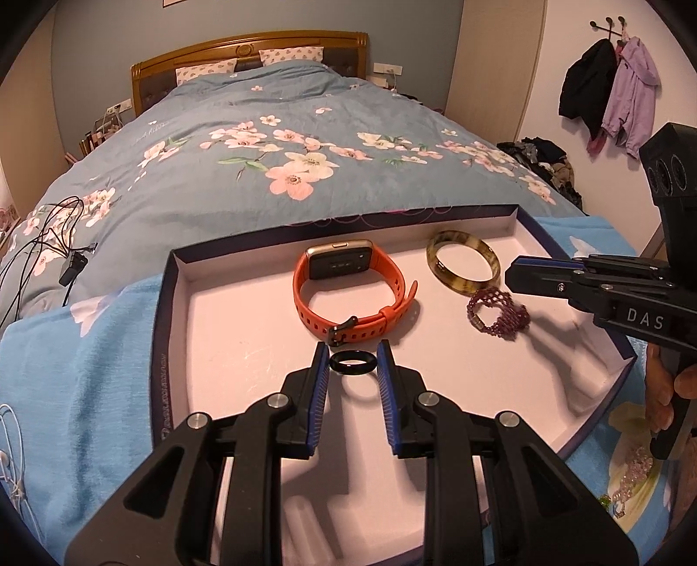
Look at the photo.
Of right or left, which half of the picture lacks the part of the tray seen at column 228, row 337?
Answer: Right.
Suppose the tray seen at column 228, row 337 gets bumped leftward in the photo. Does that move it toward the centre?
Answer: No.
